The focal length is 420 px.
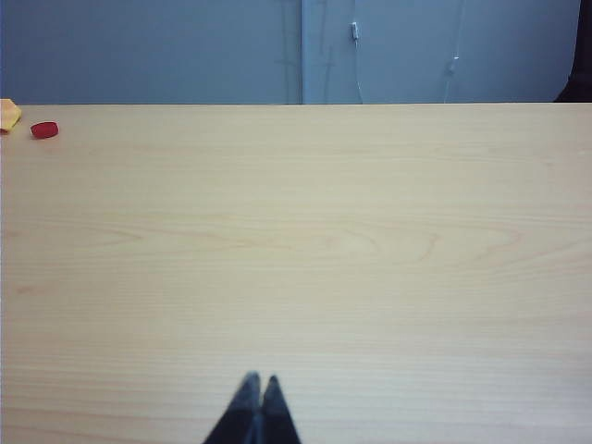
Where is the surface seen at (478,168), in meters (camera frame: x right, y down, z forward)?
(0.201, -0.062, 0.484)

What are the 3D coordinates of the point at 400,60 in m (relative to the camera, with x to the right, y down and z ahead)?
(0.396, -0.671, 1.739)

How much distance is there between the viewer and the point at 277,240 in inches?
14.67

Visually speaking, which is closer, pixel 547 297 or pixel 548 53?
pixel 547 297

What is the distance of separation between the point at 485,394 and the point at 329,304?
0.11 metres

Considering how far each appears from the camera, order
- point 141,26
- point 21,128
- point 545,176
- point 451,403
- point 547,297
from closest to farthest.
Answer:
point 451,403
point 547,297
point 545,176
point 21,128
point 141,26

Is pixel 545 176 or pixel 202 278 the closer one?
pixel 202 278

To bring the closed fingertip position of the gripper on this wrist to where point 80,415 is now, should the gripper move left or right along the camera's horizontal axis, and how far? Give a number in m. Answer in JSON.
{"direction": "left", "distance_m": 0.116}

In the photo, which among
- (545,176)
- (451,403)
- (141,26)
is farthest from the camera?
(141,26)

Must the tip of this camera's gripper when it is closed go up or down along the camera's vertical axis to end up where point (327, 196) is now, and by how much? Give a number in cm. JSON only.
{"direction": "up", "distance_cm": 6.6}

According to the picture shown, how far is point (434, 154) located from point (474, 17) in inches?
56.37

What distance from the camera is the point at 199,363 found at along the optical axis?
0.26 m

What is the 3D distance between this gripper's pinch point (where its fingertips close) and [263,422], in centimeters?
0.9

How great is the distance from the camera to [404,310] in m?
0.30

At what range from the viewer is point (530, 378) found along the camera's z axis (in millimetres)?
252

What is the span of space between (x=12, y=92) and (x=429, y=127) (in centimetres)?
193.4

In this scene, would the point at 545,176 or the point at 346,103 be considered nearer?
the point at 545,176

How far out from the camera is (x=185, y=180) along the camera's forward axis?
0.47 metres

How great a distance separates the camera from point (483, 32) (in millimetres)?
1674

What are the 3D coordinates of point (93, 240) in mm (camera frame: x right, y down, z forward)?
(-187, 15, 376)

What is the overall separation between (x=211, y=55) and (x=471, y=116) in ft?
4.53

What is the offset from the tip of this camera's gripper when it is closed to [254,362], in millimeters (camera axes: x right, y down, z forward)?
(-22, 50, 170)

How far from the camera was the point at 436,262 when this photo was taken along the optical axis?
0.34 metres

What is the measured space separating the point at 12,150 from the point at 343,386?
0.53 metres

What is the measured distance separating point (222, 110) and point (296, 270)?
16.29 inches

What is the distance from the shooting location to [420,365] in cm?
26.1

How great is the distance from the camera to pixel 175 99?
1827mm
